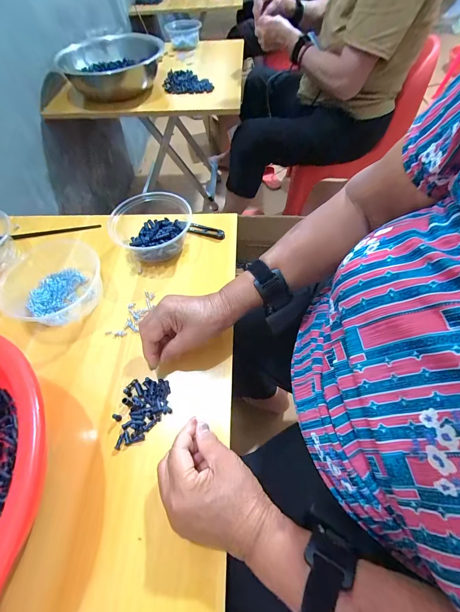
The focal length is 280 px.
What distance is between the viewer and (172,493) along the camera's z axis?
0.25 meters

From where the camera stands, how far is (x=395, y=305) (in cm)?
19.4

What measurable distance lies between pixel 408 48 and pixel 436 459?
1013 mm

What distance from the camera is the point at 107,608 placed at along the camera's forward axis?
26.5 cm

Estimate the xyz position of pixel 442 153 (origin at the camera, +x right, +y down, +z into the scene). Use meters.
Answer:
(0.151, -0.109, 0.197)

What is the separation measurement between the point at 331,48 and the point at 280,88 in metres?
0.36

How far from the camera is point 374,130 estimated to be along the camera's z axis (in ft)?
2.96

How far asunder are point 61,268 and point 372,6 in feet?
2.97

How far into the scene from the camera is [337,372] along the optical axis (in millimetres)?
256

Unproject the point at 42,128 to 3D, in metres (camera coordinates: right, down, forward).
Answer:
(-0.555, -0.525, 0.816)

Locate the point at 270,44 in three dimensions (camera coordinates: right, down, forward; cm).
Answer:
(11.5, -74.9, 79.1)

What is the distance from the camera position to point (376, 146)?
0.95 meters

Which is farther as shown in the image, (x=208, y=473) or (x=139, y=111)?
(x=139, y=111)

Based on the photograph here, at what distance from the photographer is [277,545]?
228mm

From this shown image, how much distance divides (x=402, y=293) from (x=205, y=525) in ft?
0.83

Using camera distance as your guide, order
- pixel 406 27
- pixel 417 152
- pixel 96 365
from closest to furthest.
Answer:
pixel 417 152 < pixel 96 365 < pixel 406 27

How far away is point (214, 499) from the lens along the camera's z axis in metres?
0.25

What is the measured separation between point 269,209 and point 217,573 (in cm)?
131.5

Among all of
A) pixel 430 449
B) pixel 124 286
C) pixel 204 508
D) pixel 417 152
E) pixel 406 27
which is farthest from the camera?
pixel 406 27

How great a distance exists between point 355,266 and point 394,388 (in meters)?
0.10

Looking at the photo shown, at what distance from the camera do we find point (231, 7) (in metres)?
1.38

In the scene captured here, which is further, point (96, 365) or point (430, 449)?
point (96, 365)

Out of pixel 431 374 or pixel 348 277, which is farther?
pixel 348 277
